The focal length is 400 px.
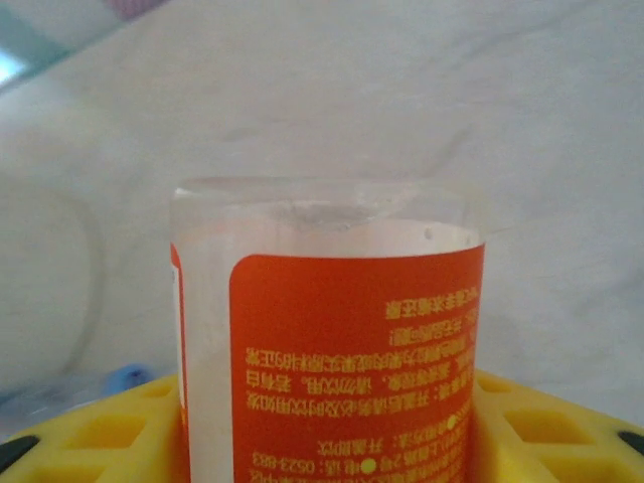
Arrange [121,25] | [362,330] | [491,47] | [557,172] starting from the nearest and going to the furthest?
[362,330] → [557,172] → [491,47] → [121,25]

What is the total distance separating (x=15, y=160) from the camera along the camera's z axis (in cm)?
45.9

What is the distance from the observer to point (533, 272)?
0.226 metres

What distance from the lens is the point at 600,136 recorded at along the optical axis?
226 millimetres

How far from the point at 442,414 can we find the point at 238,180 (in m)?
0.251

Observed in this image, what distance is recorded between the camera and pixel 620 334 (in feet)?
0.670

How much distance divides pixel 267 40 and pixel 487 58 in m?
0.184

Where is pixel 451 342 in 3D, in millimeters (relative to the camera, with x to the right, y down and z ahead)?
(22, 17, 65)

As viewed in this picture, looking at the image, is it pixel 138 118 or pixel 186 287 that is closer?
pixel 186 287

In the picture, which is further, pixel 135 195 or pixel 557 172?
pixel 135 195

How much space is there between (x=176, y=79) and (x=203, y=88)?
0.039 metres

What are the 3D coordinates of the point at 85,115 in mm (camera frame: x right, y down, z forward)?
(-252, -138, 424)

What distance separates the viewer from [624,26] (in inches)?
9.18

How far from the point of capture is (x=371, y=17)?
0.998 feet

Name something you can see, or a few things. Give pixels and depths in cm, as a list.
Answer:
- orange-labelled plastic bottle (328, 352): 6.0 cm

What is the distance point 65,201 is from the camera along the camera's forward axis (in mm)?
379

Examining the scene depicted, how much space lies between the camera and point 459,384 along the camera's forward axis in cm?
6.8
